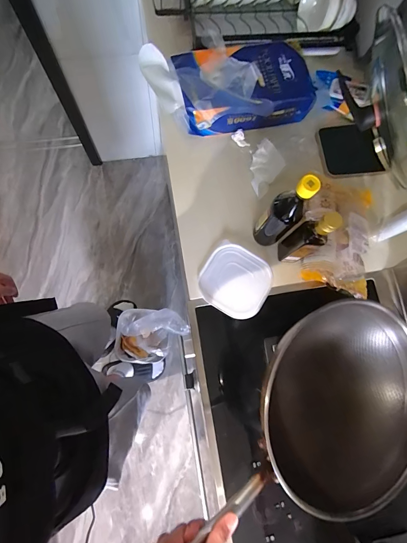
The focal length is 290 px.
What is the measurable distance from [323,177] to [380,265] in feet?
0.842

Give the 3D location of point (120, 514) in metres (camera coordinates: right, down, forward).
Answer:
(-0.375, 1.094, 1.287)

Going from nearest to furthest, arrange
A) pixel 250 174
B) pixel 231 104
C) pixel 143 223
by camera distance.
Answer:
pixel 231 104 → pixel 250 174 → pixel 143 223

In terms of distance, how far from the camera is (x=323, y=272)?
2.106ft

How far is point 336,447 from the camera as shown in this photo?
0.545 metres

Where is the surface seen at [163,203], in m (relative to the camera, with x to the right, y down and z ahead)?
(-0.222, -0.370, 1.616)

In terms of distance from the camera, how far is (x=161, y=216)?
159.6cm

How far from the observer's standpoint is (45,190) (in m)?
1.634

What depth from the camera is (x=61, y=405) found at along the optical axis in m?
0.404

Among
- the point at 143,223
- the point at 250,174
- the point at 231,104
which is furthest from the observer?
the point at 143,223

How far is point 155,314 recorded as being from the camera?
1.119 meters

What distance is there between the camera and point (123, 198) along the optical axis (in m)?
1.613

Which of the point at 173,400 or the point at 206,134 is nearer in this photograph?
the point at 206,134

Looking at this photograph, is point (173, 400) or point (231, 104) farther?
point (173, 400)

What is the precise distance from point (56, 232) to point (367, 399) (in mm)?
1525

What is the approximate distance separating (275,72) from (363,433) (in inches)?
31.01

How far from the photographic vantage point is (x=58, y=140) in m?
1.674

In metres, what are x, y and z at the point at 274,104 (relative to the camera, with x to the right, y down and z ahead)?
(0.163, -0.384, 0.686)

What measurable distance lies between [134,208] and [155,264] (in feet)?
1.129

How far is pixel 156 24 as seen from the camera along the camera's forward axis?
0.905m

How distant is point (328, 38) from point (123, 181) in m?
1.182

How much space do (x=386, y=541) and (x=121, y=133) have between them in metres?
1.745
